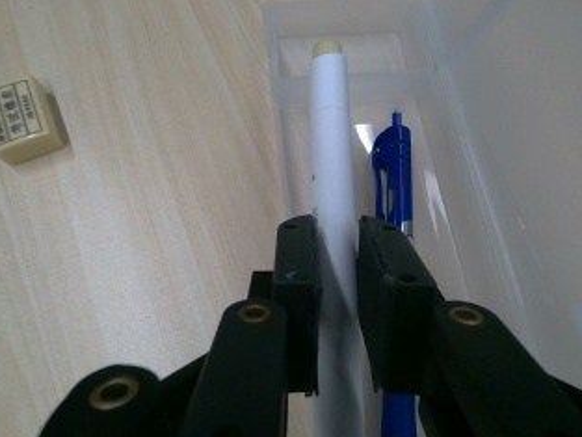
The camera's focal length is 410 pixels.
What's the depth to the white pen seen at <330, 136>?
9.8 cm
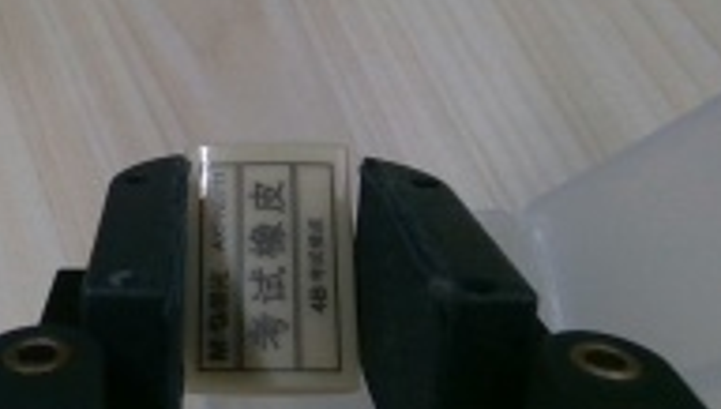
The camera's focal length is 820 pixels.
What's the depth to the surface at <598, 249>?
17.1 cm
